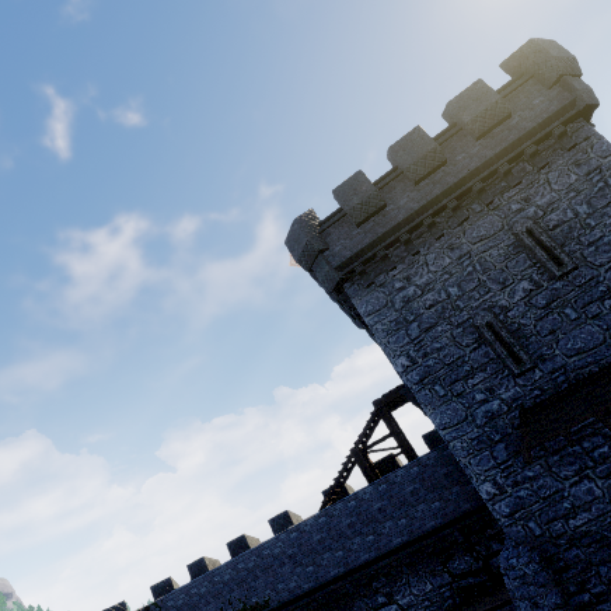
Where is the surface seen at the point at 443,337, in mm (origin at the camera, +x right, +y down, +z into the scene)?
(4814, 1204, 16491)

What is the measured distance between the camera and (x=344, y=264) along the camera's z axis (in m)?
18.1

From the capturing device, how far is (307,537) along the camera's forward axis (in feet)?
61.5

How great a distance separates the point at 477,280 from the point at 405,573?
11.8 metres

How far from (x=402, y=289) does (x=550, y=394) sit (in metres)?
5.94

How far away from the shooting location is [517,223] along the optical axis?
16767 millimetres

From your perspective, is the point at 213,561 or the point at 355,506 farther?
the point at 213,561

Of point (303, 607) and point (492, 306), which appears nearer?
point (492, 306)

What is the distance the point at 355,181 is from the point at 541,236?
6827mm

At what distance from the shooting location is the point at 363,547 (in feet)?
58.9

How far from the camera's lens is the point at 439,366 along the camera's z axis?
16.2m

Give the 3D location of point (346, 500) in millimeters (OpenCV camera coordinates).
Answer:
(1729, 8410, 18707)

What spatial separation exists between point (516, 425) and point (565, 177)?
340 inches

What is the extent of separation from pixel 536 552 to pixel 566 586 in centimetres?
106

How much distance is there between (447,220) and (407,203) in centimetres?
161

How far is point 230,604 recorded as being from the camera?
18876mm

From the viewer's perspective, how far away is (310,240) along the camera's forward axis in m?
18.4

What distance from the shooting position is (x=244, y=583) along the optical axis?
62.2ft

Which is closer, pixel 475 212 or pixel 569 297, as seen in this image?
pixel 569 297

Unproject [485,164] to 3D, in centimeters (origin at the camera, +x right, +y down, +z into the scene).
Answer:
(631, -491, 1742)

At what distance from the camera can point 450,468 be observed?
58.6ft

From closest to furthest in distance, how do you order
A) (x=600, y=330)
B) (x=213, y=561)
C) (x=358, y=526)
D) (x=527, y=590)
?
(x=527, y=590)
(x=600, y=330)
(x=358, y=526)
(x=213, y=561)

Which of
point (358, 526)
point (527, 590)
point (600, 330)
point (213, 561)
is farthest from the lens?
point (213, 561)
